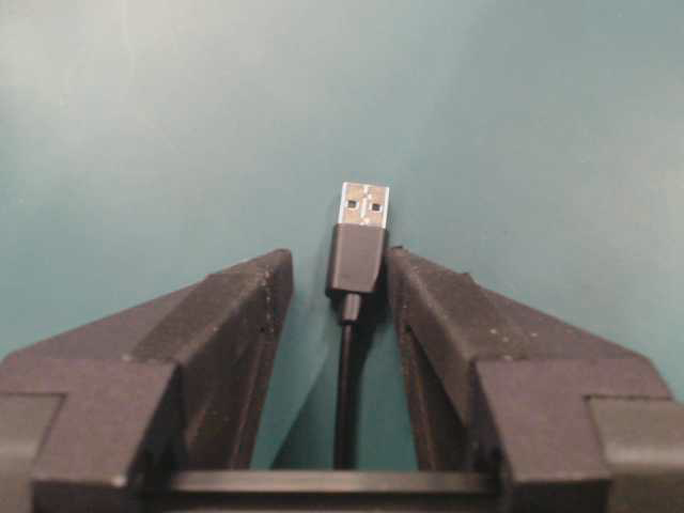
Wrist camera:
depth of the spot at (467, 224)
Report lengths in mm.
151
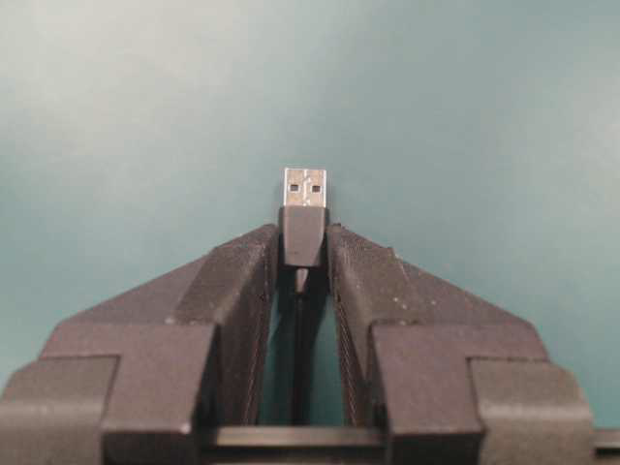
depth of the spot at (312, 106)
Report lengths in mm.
166
